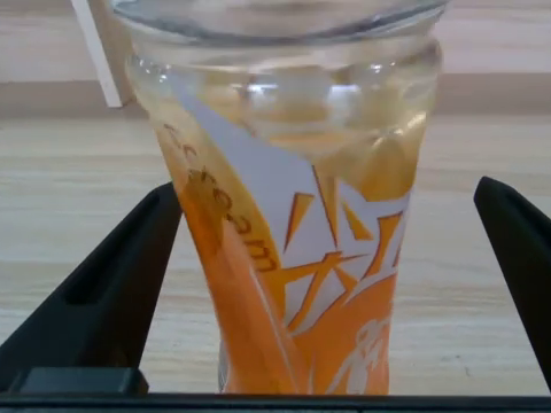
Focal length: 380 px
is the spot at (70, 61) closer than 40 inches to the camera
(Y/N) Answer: Y
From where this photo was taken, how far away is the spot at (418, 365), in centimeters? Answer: 17.5
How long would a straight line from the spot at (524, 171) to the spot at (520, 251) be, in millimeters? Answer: 259
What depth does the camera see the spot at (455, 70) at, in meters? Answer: 0.459
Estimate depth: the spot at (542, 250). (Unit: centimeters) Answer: 8.2
